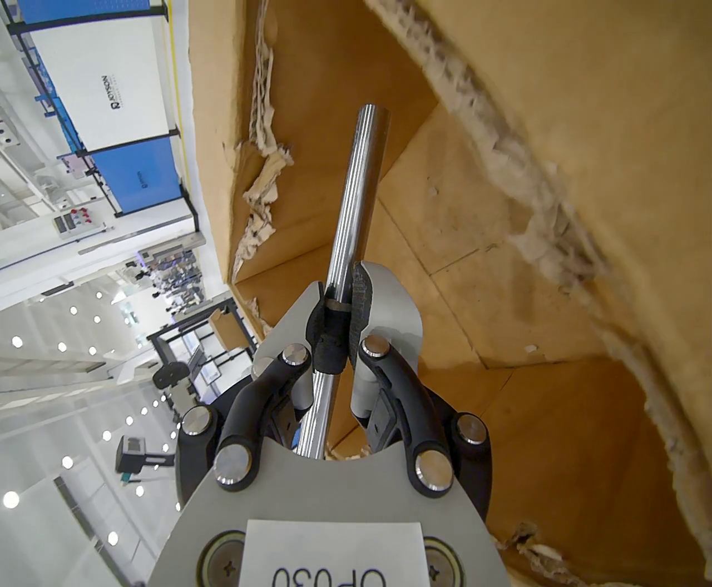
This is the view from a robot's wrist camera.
Point column 77, row 96 and point column 107, row 164 differ in depth, and the closer of them is point column 77, row 96.
The straight-line distance between point column 107, row 93 and point column 147, row 38 is 0.7 m.
From where the picture was taken, point column 107, row 93 is about 2.4 m away.
